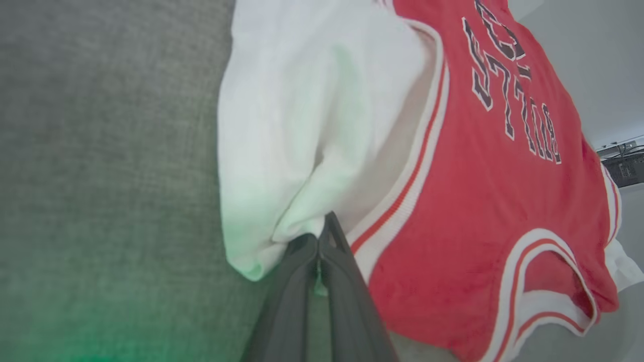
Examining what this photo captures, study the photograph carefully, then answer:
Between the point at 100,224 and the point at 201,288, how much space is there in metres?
0.032

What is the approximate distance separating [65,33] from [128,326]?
0.278ft

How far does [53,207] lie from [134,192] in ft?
0.060

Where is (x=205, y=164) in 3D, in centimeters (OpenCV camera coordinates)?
(-3.8, -0.3, 8.1)

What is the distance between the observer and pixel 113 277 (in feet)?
0.208

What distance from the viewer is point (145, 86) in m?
0.073

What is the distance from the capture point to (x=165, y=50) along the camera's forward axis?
0.078 m

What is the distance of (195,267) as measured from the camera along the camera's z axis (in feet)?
0.241

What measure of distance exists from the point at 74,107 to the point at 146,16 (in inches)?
1.47

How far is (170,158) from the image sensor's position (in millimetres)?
75

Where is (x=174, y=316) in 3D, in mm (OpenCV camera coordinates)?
(-42, 41, 69)

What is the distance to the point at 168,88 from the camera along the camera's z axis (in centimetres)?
7.7

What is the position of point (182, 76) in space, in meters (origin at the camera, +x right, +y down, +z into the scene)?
(-0.045, -0.032, 0.080)

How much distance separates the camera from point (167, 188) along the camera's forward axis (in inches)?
2.89

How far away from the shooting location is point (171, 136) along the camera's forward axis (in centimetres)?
7.6

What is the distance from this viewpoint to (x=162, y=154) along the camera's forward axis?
2.91 inches

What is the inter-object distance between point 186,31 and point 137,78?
0.024 metres

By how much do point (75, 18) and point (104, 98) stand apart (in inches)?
1.08
